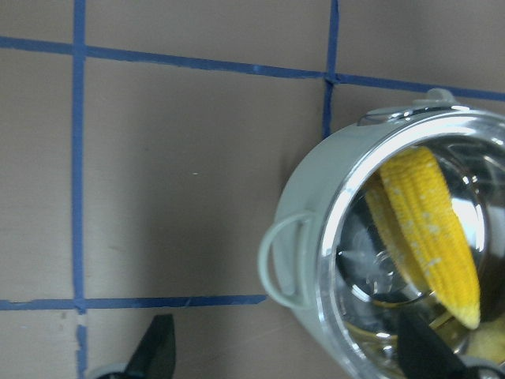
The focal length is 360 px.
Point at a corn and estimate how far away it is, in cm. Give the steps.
Position in the image: (414, 185)
Endpoints: (406, 251), (462, 230)
Span in pixels = √((462 − 406)² + (251 − 230)²) = 60 px
Physical span ≈ 5.3 cm
Depth = focal length × physical span / span in pixels = 360 × 5.3 / 60 = 31.8 cm
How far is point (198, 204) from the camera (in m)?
0.38
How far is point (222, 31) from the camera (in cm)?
37.2
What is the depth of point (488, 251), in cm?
38.1
